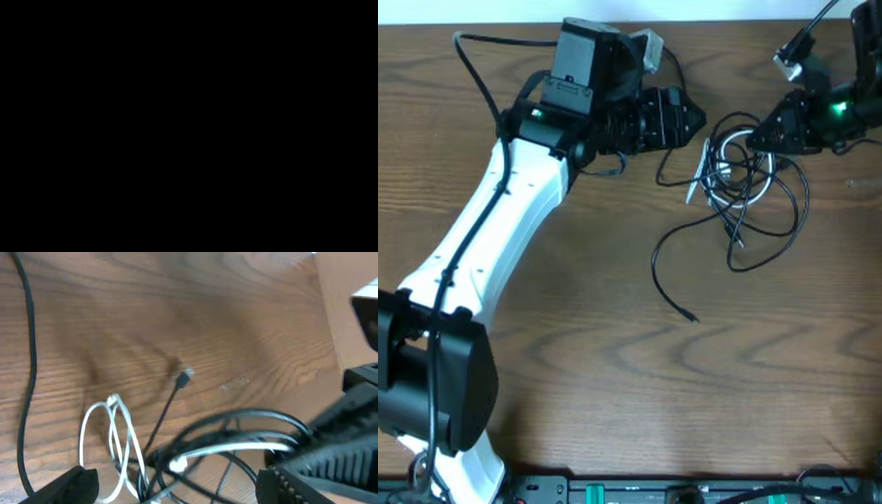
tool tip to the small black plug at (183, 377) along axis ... 26.7 cm.
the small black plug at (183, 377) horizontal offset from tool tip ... Right by 0.8 cm.
